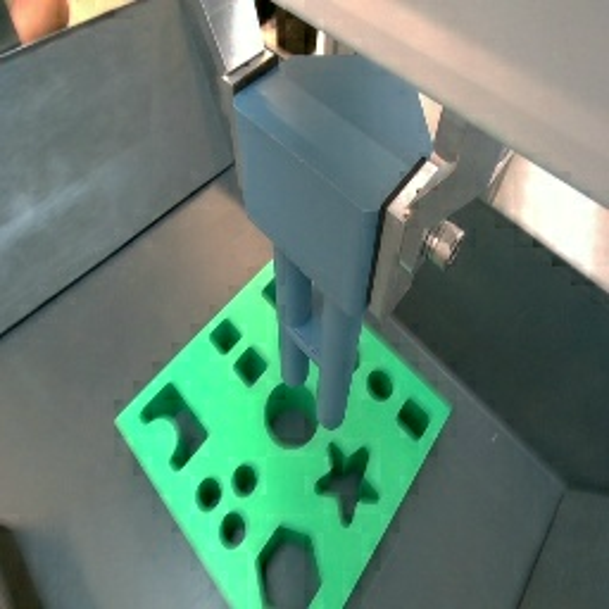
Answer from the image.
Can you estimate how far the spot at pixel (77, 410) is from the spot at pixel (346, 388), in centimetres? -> approx. 34.6 cm
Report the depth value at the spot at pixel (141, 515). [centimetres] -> approx. 36.0 cm
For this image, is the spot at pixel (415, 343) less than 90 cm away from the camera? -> yes
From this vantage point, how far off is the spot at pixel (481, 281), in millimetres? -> approx. 361 mm
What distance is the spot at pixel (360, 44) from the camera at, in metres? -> approx. 0.083 m
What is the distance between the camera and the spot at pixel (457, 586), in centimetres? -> approx. 34.2 cm
